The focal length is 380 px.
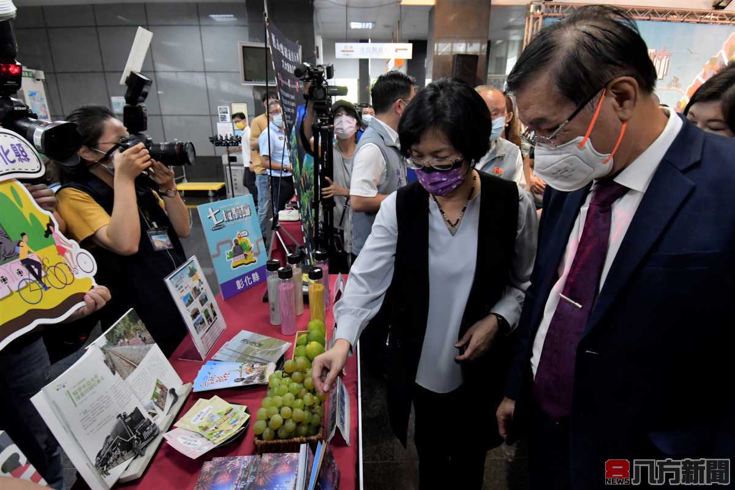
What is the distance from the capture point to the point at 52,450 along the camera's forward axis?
1.34 m

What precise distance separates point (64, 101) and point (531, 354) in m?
10.3

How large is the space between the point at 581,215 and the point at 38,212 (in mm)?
1345

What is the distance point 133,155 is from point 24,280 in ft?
2.06

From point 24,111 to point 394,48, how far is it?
7502mm

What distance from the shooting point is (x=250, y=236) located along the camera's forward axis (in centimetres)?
174

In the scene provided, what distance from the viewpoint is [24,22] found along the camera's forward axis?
24.5 feet

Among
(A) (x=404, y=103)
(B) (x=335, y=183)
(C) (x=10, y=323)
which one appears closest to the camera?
(C) (x=10, y=323)

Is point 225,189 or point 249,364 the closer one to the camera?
point 249,364

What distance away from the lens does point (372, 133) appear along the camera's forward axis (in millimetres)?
2250

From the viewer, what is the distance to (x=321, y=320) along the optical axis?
4.39 feet

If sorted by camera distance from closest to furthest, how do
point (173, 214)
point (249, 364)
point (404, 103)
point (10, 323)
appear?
point (10, 323), point (249, 364), point (173, 214), point (404, 103)

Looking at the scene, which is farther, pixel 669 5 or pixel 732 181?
pixel 669 5

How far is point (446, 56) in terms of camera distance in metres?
6.82

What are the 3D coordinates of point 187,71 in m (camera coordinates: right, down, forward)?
(-3.75, -3.61, 7.84)

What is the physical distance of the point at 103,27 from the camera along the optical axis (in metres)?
7.62

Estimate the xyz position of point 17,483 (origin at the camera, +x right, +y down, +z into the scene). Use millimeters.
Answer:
(-529, 361, 570)

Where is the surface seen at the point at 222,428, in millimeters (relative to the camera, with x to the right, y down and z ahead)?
(-366, 462, 950)

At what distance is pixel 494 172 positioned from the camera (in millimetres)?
2617

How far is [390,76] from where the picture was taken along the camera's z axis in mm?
2320

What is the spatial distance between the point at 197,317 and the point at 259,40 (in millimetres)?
7339

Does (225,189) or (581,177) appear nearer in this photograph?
(581,177)

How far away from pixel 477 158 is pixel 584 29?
1.46 ft
